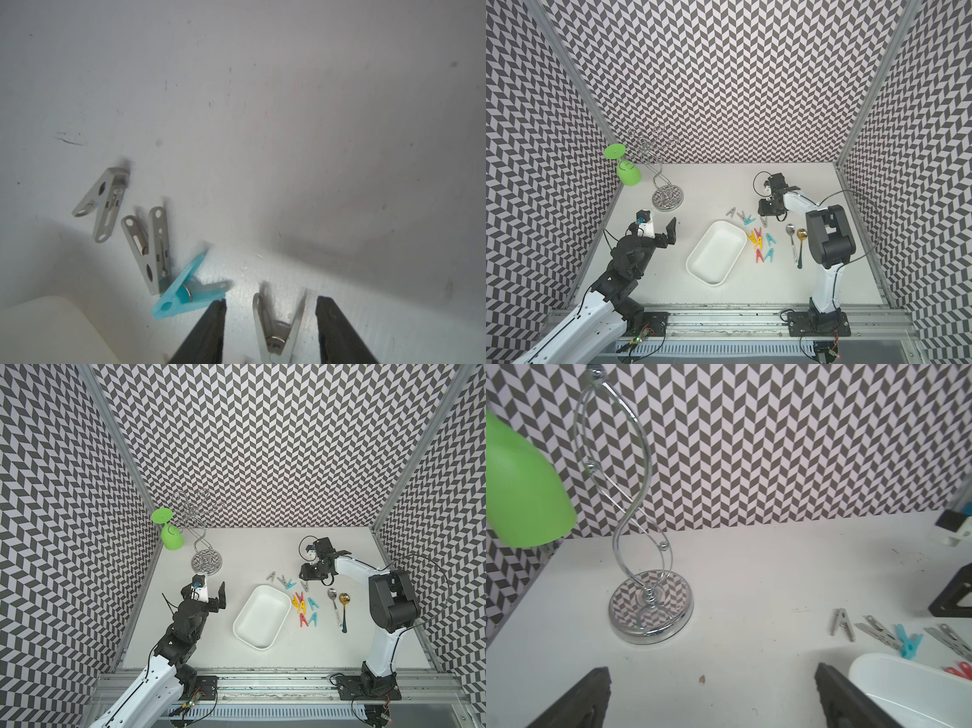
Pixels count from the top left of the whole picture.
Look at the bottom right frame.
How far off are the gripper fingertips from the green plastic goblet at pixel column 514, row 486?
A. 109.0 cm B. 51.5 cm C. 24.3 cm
C.
